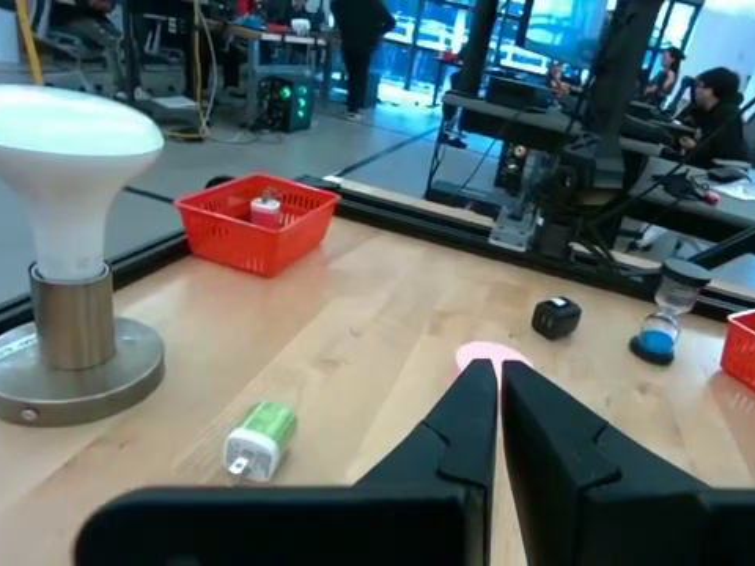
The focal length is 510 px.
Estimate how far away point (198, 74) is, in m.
4.246
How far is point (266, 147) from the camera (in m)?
4.161
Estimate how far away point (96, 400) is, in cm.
29.8
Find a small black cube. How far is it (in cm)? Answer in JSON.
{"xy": [556, 318], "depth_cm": 50.4}
